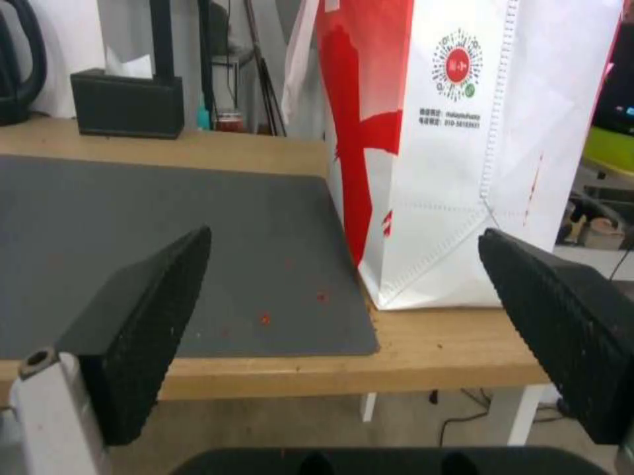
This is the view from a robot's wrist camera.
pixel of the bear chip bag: Not in view
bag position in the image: (450, 152)
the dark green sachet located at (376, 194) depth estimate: Dark green sachet not found
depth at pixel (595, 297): 7.8 cm
